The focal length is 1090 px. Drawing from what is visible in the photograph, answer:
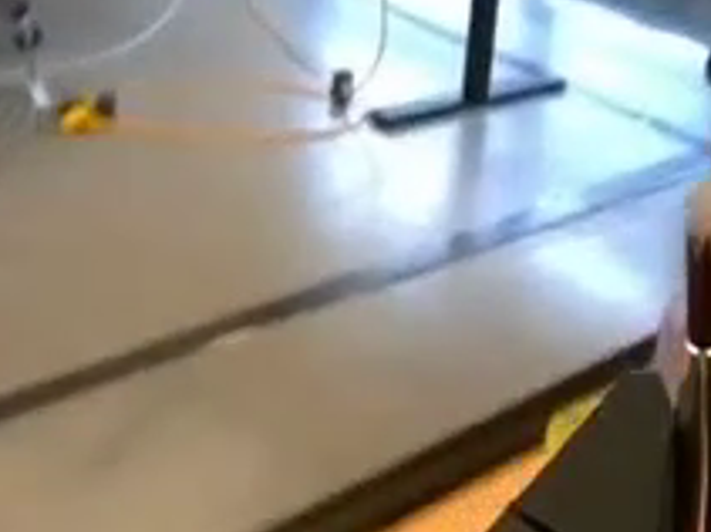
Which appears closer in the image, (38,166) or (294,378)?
(294,378)

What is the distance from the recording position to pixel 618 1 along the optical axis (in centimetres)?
426.1

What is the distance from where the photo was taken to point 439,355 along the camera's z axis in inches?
85.02

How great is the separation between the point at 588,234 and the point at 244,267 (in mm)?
835

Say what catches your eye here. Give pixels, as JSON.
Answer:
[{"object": "brush", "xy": [699, 456]}]

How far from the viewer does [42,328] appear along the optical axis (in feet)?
7.141

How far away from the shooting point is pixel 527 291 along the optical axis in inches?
94.53

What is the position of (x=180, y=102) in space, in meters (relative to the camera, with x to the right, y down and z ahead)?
(-0.462, -0.455, 3.167)

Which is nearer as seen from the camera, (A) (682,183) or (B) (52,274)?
(B) (52,274)

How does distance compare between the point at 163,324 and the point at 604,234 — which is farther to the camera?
the point at 604,234

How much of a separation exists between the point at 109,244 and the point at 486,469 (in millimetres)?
2009

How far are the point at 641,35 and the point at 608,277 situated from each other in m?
1.953

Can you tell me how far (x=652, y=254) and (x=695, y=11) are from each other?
1801mm

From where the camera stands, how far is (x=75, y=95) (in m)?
3.154

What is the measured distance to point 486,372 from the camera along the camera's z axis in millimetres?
2120

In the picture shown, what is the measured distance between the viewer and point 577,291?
241.4 cm

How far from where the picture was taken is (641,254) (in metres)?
2.581

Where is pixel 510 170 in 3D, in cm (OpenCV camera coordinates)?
(42.9, -26.3, 296.2)
